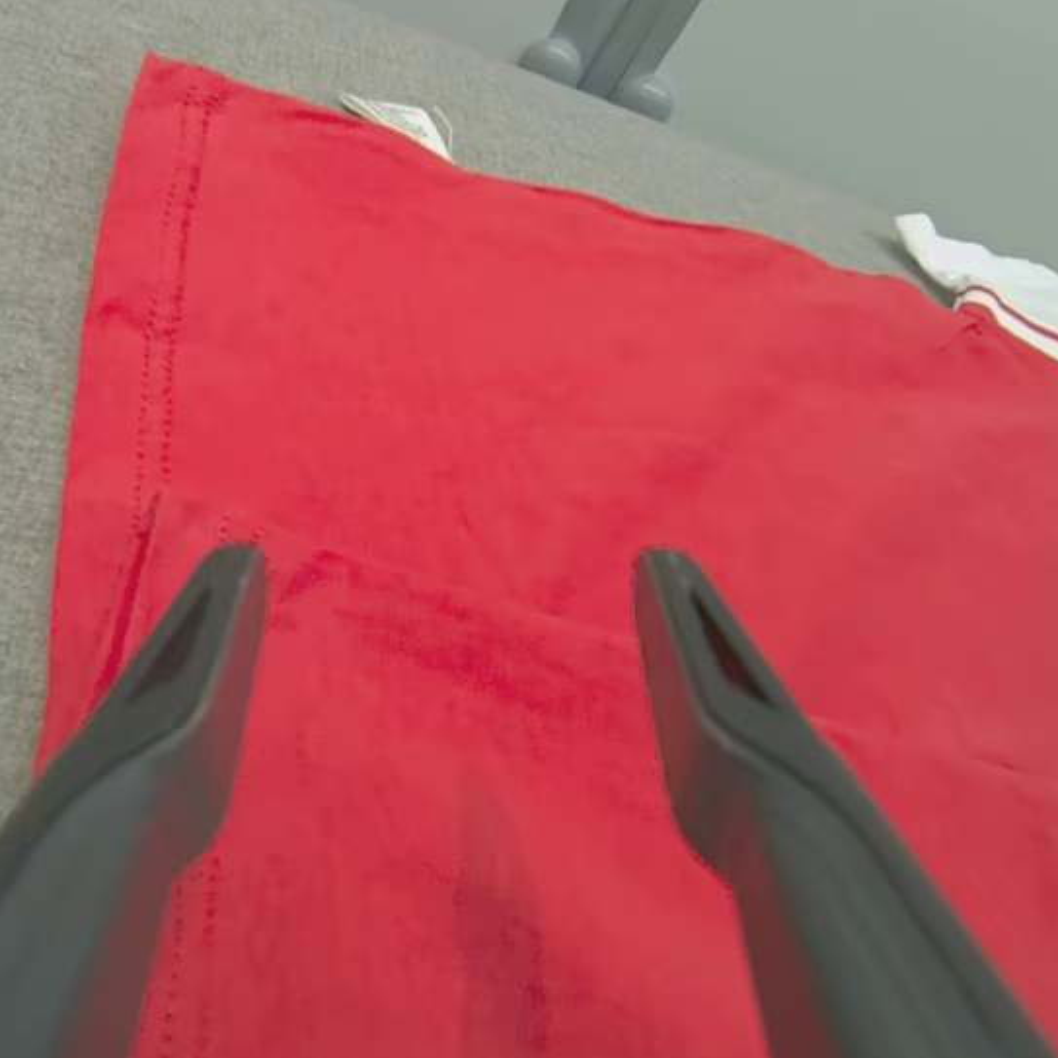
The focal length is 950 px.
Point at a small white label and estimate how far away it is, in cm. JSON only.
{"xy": [382, 112], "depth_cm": 25.7}
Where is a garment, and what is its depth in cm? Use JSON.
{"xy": [451, 378], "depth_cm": 21.0}
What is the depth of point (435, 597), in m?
0.177
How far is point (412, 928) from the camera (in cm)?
14.5
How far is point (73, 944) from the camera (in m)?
0.065
